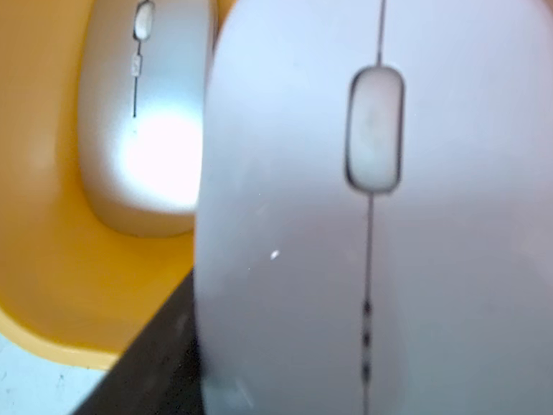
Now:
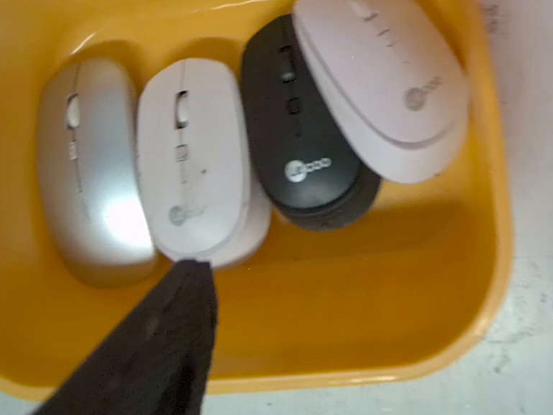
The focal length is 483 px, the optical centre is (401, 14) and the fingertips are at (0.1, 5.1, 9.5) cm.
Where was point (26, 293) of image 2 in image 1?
[40, 223]
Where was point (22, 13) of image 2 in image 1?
out of view
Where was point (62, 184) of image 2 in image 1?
[110, 102]
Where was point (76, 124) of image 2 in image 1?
[143, 36]
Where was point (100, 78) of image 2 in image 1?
out of view
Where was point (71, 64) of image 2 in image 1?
out of view
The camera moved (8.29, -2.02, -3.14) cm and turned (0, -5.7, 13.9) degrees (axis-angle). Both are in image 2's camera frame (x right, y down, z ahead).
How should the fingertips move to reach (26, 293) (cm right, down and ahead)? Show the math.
In image 1: (40, 223)
Lens distortion: small
Corrected for the turn = (40, 223) rotated by (0, 5.7, -13.9) degrees = (165, 281)
Parallax in x = 165 - 26 = 139 px
Pixels from centre = 165 - 401 = -236 px
Depth = (focal length * move right - pixels from centre * move ahead) / parallax = (483 * 8.29 - (-236) * (-3.14)) / 139 = (4004.07 - 741.04) / 139 = 3263.03 / 139 = 23.5 cm
Right of the camera ≈ -18.3 cm
Down from the camera ≈ 12.7 cm
From the fingertips = (right, down, depth) - fingertips = (-18.3, 12.7, 23.5) - (0.1, 5.1, 9.5) = (-18.4, 7.6, 14.0) cm
Between the fingers? no
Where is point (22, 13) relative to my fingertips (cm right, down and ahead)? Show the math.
In image 1: out of view, so can't triangulate
Estimated depth ≈ 23.6 cm
Right of the camera = (x - centre x) * depth / focal length = (22 - 401) * 23.6 / 483 = -18.5 cm
Down from the camera = (y - centre y) * depth / focal length = (13 - 14) * 23.6 / 483 = 0.0 cm
From the fingertips = (right, down, depth) - fingertips = (-18.5, 0.0, 23.6) - (0.1, 5.1, 9.5) = (-18.6, -5.1, 14.1) cm
Between the fingers? no
